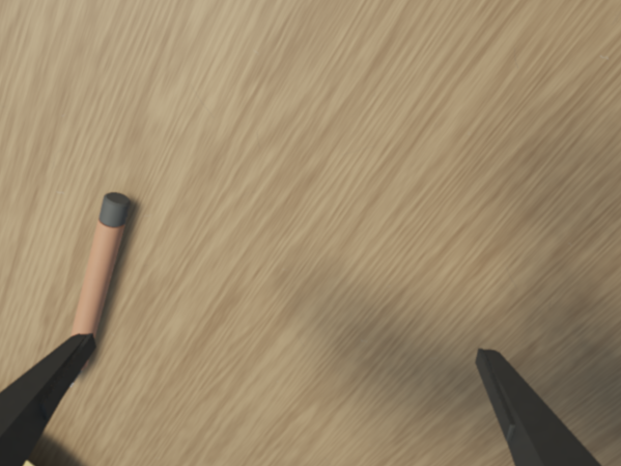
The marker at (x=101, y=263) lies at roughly 0.234 m from the camera.
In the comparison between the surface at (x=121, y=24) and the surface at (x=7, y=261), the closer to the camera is the surface at (x=121, y=24).
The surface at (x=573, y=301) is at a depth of 0.256 m.
